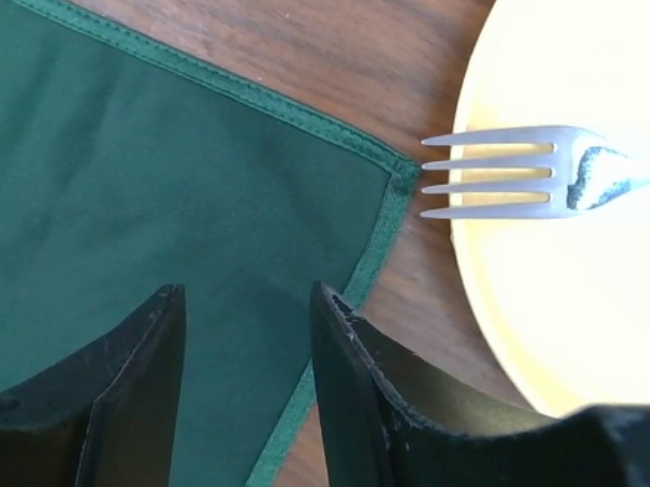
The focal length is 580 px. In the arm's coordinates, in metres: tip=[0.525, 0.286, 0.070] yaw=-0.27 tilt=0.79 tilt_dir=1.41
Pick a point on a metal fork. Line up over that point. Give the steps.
Metal fork: pixel (589, 173)
Where the gripper would land: (263, 268)
Error right in the image: about 0.096 m
Error up in the image: about 0.033 m
Image right, in the arm's axes = (cos(yaw), sin(yaw)) = (cos(-0.27), sin(-0.27)) = (0.964, -0.267)
Image up, in the arm's axes = (-sin(yaw), cos(yaw)) = (0.267, 0.964)
Move = error right * image right + error up * image up = 0.096 * (0.964, -0.267) + 0.033 * (0.267, 0.964) = (0.101, 0.006) m
New position = tip + move = (0.525, 0.286) + (0.101, 0.006) = (0.626, 0.292) m
Distance to move = sqrt(0.101^2 + 0.006^2) = 0.101 m
Lined up to begin with (within 0.02 m)? 0.101 >= 0.02, so no
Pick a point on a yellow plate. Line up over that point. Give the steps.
Yellow plate: pixel (589, 305)
Where the gripper would land: (263, 268)
Error right in the image: about 0.102 m
Error up in the image: about -0.008 m
Image right, in the arm's axes = (cos(yaw), sin(yaw)) = (cos(-0.27), sin(-0.27)) = (0.964, -0.267)
Image up, in the arm's axes = (-sin(yaw), cos(yaw)) = (0.267, 0.964)
Move = error right * image right + error up * image up = 0.102 * (0.964, -0.267) + (-0.008) * (0.267, 0.964) = (0.096, -0.035) m
New position = tip + move = (0.525, 0.286) + (0.096, -0.035) = (0.621, 0.251) m
Distance to move = sqrt(0.096^2 + (-0.035)^2) = 0.102 m
Lined up to begin with (within 0.02 m)? 0.102 >= 0.02, so no
